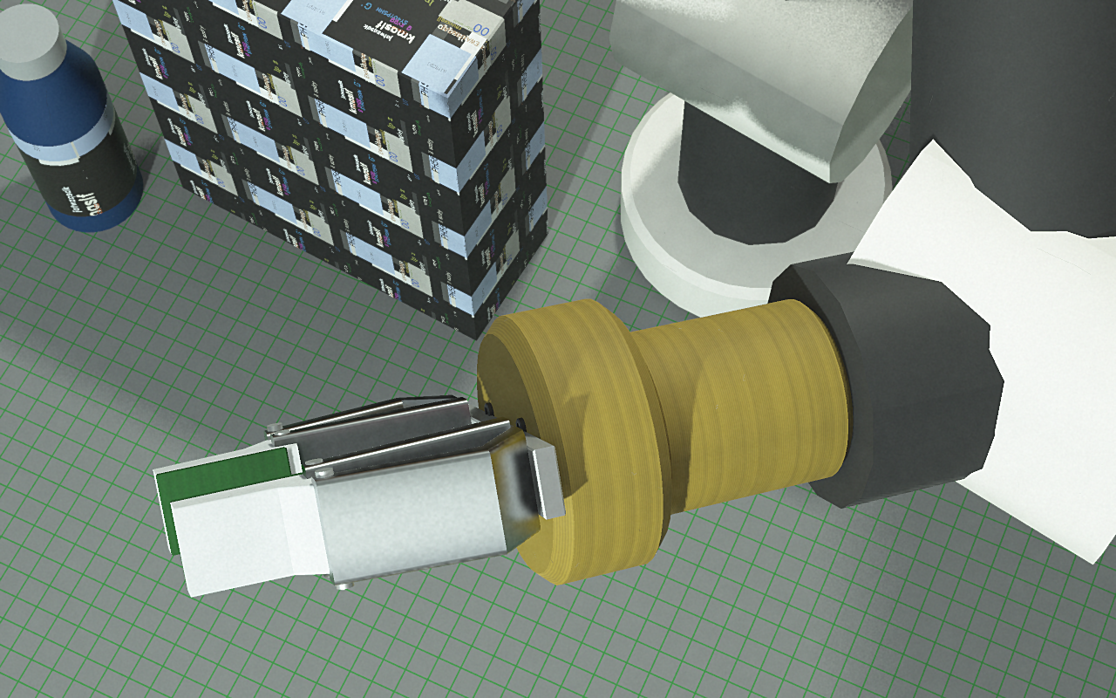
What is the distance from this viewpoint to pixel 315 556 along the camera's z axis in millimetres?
466

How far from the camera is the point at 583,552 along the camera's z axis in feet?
1.628

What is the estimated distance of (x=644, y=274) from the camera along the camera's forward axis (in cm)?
86.0

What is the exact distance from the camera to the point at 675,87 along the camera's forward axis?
2.433 ft

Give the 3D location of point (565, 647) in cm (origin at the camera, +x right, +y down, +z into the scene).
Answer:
(0.3, 12.7, 78.8)

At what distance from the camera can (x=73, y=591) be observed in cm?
80.2

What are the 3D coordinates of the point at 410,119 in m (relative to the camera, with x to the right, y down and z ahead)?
(-0.056, -0.087, 0.705)

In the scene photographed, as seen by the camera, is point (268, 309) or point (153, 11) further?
point (268, 309)

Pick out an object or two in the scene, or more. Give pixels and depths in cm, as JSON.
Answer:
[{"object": "bottle", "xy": [64, 123], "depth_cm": 80.2}]

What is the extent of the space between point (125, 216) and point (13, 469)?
5.26 inches

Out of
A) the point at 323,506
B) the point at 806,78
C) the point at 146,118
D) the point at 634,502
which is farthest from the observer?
the point at 146,118

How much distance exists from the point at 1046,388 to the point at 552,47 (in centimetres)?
46.0

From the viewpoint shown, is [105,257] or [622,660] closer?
[622,660]

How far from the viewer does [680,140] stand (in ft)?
2.816

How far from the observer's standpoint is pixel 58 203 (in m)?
0.860

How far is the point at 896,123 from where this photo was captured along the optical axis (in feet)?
2.959

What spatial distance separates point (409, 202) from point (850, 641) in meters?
0.262

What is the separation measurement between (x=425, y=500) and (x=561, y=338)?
0.066 meters
